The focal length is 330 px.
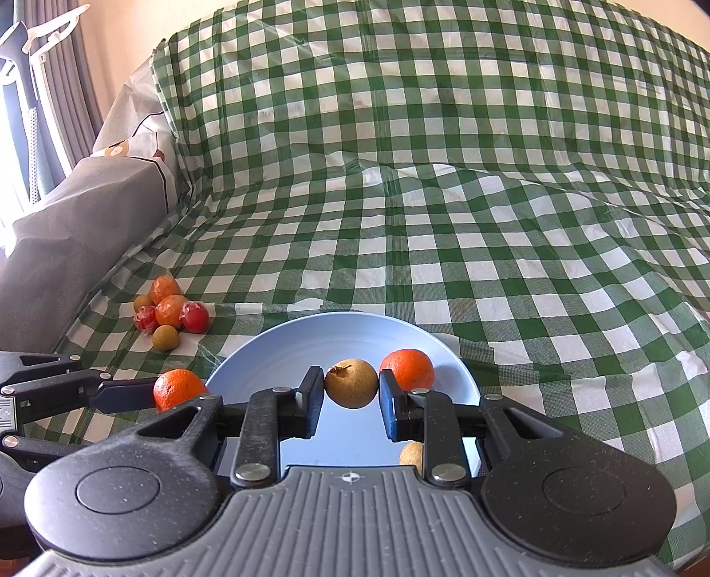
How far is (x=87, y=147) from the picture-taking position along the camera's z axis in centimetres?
72.8

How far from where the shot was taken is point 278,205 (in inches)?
21.13

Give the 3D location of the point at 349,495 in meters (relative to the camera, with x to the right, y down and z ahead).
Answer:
(0.000, 0.034, 0.050)

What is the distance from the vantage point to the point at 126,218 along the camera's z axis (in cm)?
42.8

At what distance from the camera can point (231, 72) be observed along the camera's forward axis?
52.1 centimetres

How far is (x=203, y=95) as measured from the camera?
1.782ft

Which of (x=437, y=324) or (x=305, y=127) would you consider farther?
(x=305, y=127)

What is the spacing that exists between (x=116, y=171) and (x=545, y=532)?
24.42 inches

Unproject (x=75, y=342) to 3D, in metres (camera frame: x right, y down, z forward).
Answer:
(-0.344, 0.057, 0.306)

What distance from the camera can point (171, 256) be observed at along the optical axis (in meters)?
0.451

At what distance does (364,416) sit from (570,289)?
258 millimetres

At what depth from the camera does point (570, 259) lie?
1.120ft

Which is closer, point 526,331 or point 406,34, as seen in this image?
point 526,331

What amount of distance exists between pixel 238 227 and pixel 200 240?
0.064 m

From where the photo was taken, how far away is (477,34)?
43.8cm

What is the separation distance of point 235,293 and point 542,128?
596mm
